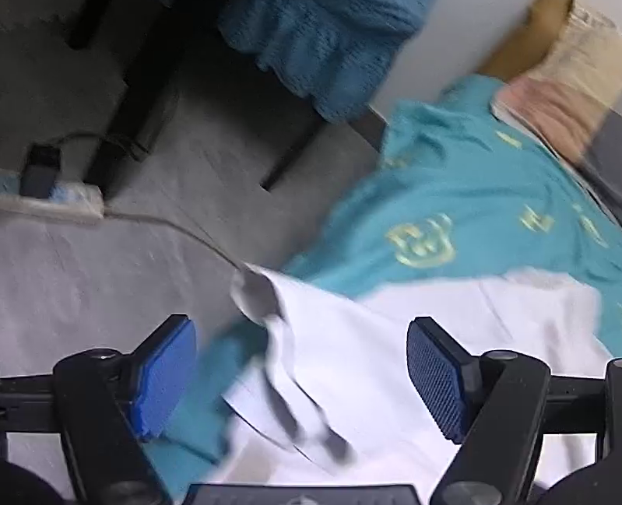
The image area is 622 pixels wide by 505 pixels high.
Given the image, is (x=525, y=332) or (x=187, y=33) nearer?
(x=525, y=332)

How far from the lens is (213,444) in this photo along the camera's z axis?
28.4 centimetres

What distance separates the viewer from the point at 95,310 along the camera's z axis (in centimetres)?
73.7

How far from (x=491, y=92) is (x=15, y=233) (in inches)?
30.14

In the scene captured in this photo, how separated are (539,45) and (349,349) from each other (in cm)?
89.8

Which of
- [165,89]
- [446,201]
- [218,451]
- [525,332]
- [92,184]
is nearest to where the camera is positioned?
[218,451]

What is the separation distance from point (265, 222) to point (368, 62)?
0.333 m

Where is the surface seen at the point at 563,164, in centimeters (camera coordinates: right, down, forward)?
(38.8, -12.8, 83.4)

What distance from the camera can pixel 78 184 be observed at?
799 millimetres

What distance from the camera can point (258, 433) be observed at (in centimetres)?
27.3

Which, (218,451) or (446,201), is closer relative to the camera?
(218,451)

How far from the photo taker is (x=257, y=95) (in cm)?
123.4

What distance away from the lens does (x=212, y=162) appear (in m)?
1.042

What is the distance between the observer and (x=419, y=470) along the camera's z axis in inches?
11.90

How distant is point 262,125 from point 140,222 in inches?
16.71

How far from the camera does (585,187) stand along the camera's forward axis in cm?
83.2

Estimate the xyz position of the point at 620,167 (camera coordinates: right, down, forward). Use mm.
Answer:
(507, -128, 854)

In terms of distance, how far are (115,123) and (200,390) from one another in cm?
55.3

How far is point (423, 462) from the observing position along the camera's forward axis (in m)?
0.306

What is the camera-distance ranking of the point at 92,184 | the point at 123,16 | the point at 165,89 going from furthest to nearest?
the point at 123,16 > the point at 92,184 > the point at 165,89

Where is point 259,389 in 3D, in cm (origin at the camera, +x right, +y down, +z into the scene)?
(-2.5, 6.9, 28.8)

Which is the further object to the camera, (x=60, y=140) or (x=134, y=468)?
(x=60, y=140)

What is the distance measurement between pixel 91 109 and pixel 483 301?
0.774 m
